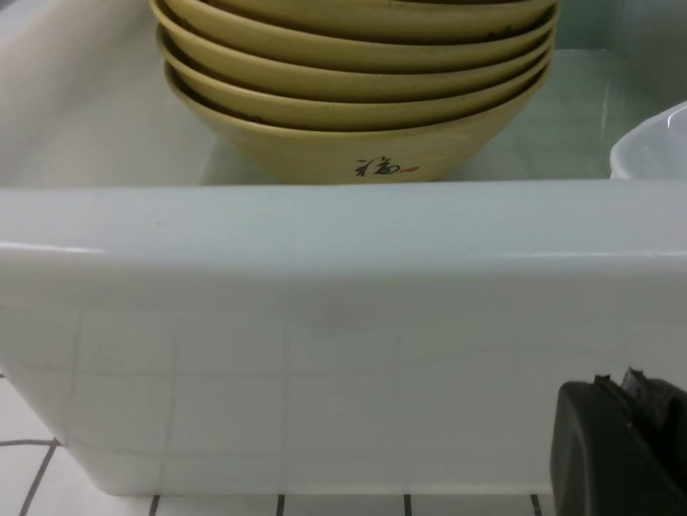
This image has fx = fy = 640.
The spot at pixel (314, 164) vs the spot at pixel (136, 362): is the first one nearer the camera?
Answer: No
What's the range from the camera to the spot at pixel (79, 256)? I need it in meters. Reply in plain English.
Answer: 0.132m.
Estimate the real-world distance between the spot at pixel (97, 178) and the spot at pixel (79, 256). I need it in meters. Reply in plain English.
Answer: roughly 0.173m
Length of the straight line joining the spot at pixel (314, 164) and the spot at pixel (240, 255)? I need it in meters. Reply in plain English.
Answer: Close to 0.196m.
